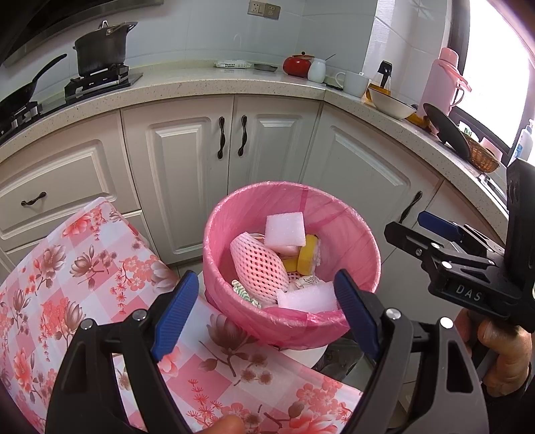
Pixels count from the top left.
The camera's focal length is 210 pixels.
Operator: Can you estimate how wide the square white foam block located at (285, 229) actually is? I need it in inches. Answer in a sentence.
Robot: In reality, the square white foam block located at (285, 229) is 2.5 inches wide.
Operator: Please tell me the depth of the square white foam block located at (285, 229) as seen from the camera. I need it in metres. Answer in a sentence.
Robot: From where the picture was taken, the square white foam block located at (285, 229) is about 0.312 metres away.
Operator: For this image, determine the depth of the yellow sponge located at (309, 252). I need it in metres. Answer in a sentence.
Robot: Along the camera's viewing axis, the yellow sponge located at (309, 252) is 0.341 metres out.
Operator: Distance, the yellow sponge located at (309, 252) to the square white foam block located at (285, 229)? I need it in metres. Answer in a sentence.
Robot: As the crow flies, the yellow sponge located at (309, 252) to the square white foam block located at (285, 229) is 0.067 metres.
